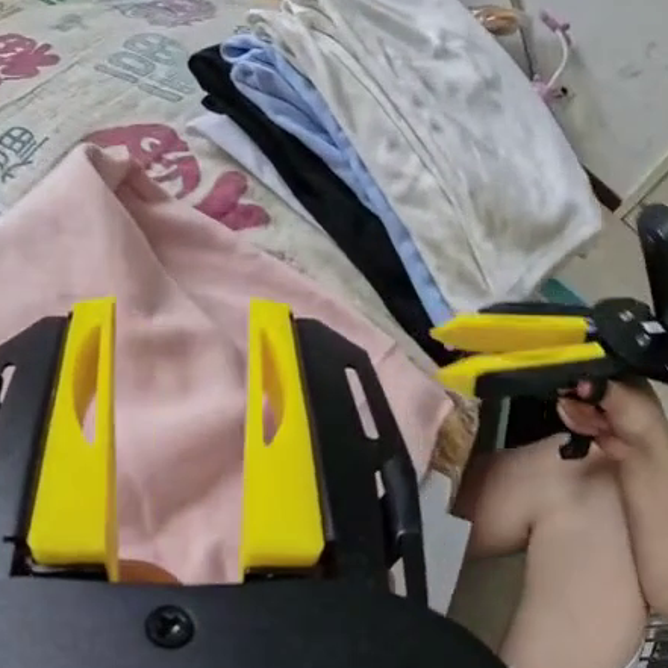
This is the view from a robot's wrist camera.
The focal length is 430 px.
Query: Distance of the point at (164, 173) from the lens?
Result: Roughly 46.1cm.
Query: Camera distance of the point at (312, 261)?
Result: That's 49.7cm.
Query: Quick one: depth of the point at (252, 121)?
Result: Depth: 47.4cm.
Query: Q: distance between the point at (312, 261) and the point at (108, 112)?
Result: 34.2cm or so.
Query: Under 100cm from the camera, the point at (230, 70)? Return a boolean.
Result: True
